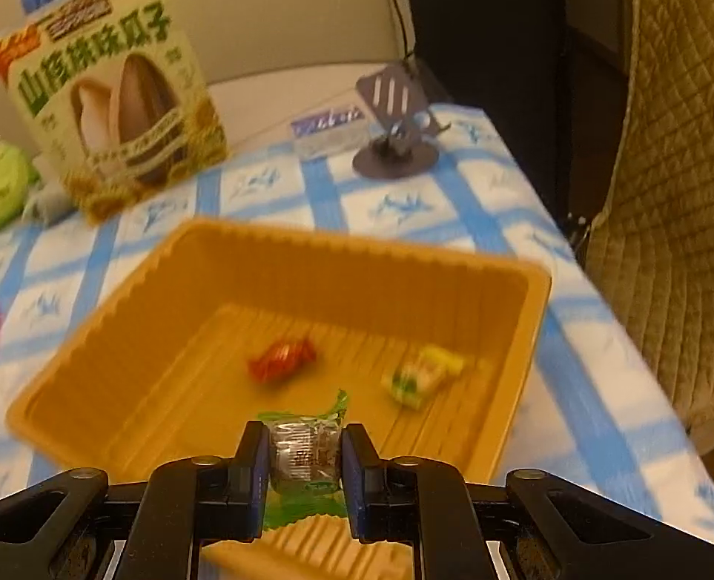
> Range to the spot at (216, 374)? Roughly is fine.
38 cm.
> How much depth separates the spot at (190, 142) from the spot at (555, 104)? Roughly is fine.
38 cm.
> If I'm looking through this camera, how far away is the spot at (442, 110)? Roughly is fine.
62 cm.
